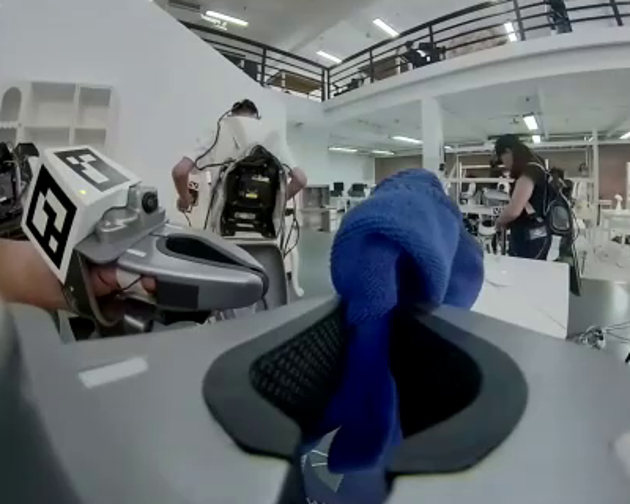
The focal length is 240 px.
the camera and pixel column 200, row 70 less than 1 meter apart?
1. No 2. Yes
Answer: 1. No
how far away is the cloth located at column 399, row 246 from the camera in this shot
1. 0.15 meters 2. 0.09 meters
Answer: 2. 0.09 meters
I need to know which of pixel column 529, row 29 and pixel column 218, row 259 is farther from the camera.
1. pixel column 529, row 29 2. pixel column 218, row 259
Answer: 1. pixel column 529, row 29
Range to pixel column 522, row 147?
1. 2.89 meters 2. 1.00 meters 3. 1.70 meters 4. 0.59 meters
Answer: 2. 1.00 meters
